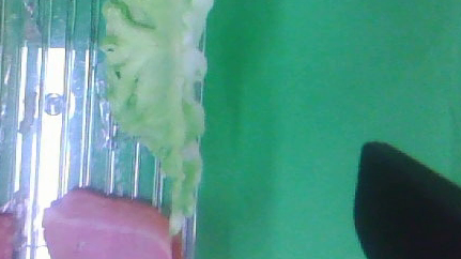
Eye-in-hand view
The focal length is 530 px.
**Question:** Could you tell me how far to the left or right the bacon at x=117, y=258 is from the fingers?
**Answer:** 0.017 metres to the left

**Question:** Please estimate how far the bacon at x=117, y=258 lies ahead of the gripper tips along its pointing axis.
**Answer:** around 0.089 metres

